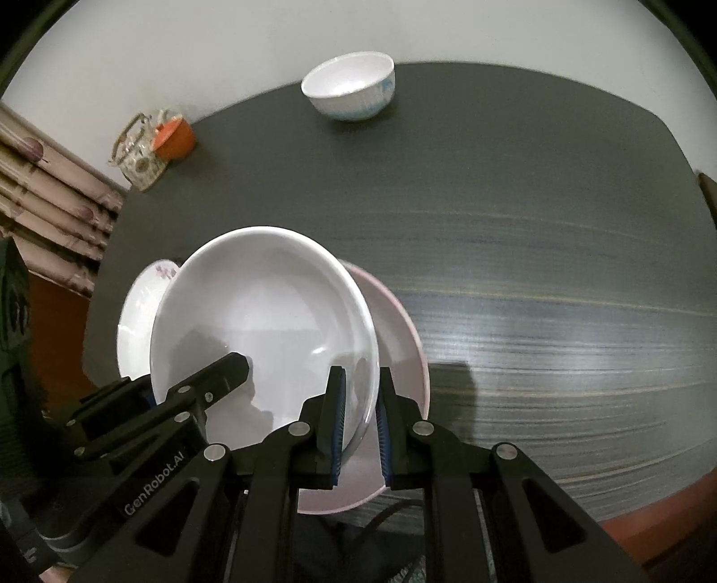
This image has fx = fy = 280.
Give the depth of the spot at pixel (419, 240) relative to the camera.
0.227 meters.
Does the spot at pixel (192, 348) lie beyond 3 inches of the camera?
yes
